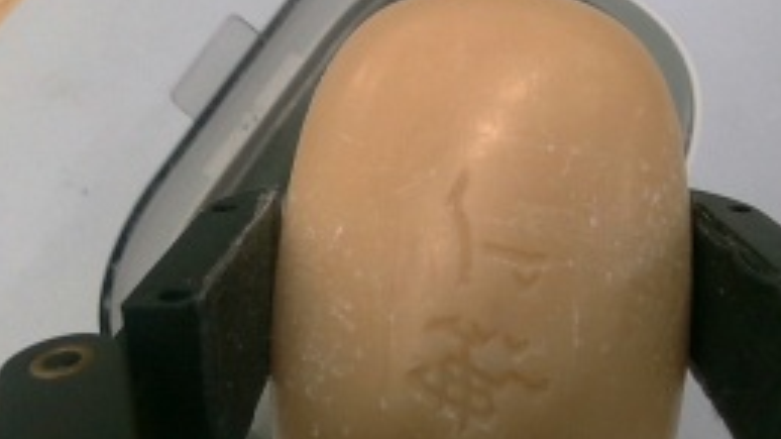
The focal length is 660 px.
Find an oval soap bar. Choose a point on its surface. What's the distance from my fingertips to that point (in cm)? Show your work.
Where the fingertips would meet: at (462, 223), depth ~ 10.8 cm
Oval soap bar: at (482, 264), depth ~ 8.0 cm
Ahead = object depth - fingertip depth = 8.0 - 10.8 = -2.8 cm
Right of the fingertips ~ 0.1 cm
Down from the fingertips ~ 0.6 cm
Distance = sqrt(ahead**2 + right**2 + down**2) = sqrt((-2.8)**2 + 0.1**2 + 0.6**2) = 2.9 cm
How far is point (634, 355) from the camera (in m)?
0.085
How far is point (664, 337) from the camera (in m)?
0.089
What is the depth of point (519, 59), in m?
0.088
